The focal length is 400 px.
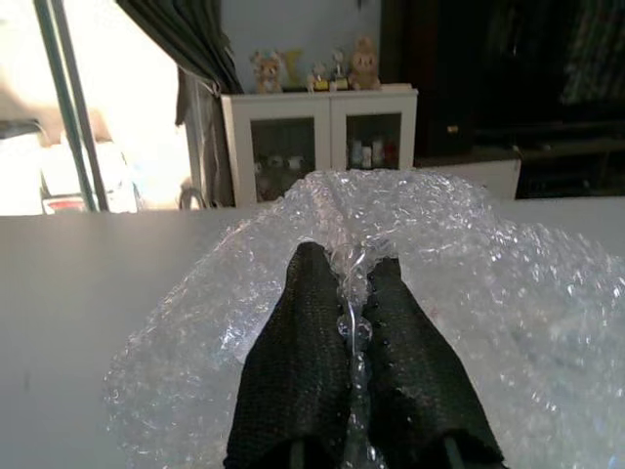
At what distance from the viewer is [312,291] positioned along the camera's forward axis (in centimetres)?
7.2

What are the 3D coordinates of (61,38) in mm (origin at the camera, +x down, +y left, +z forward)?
(-637, 834, 1304)

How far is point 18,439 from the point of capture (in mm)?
254

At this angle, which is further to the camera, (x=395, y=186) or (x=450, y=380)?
(x=395, y=186)

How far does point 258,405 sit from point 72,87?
1617mm

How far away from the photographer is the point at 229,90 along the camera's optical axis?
1386 millimetres

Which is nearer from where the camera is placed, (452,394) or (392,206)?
(452,394)

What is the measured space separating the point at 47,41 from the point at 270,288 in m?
1.59

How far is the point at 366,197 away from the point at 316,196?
0.02m

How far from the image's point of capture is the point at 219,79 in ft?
4.45

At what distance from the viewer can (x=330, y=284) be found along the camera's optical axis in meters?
0.07

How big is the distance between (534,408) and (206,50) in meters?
1.44

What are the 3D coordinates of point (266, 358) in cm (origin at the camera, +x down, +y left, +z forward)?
(2.2, 0.8, 6.8)

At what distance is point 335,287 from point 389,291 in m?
0.01

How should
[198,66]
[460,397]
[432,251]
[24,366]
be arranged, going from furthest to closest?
[198,66], [24,366], [432,251], [460,397]

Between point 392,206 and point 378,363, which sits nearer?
point 378,363

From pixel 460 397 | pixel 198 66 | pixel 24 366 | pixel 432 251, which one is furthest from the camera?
pixel 198 66

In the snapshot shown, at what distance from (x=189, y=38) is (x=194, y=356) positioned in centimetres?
139.7

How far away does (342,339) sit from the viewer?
2.63 inches

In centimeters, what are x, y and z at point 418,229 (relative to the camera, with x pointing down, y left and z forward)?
(0.0, -3.3, 12.2)

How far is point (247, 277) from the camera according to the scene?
129 millimetres

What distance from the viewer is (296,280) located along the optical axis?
2.93 inches

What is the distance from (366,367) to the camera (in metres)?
0.07
